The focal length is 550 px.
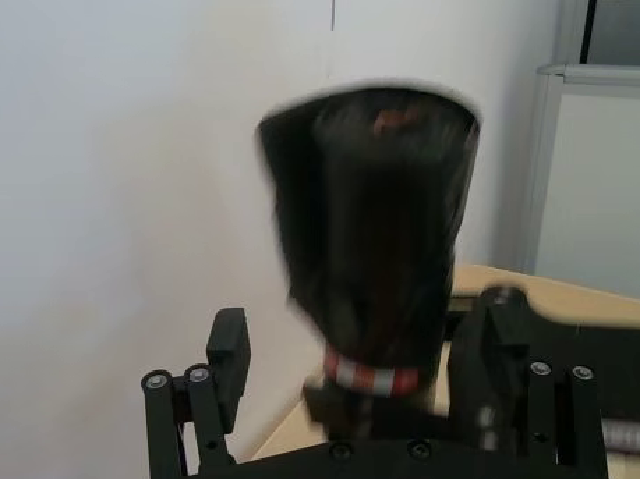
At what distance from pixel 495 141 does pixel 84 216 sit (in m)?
0.50

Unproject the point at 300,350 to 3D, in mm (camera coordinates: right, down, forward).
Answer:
(-14, 81, 400)

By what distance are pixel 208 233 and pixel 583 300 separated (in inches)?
13.34

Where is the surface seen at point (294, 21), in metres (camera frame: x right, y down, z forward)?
(-0.012, -0.110, 0.287)

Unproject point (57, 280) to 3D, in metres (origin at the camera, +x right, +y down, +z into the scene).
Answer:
(-0.105, 0.017, 0.225)

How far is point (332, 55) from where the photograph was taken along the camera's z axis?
1.061 ft

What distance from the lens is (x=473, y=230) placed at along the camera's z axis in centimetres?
62.4

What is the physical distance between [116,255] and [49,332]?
0.04 metres

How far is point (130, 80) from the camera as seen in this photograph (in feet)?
0.73

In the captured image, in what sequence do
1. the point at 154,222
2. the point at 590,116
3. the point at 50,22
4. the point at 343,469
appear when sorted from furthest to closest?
the point at 590,116 → the point at 154,222 → the point at 50,22 → the point at 343,469

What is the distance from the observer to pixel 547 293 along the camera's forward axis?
1.578 feet

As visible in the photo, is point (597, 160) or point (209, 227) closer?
point (209, 227)

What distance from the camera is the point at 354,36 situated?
1.088 feet

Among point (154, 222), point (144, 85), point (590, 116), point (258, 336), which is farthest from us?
point (590, 116)

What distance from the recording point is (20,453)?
0.22 m

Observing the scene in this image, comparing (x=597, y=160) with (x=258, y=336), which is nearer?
(x=258, y=336)

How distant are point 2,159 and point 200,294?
129mm

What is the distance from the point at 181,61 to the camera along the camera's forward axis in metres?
0.24

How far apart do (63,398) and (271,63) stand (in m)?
0.18

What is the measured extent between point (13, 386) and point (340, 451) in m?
0.16

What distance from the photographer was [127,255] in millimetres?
255

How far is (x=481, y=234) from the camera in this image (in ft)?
2.15

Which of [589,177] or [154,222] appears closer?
[154,222]
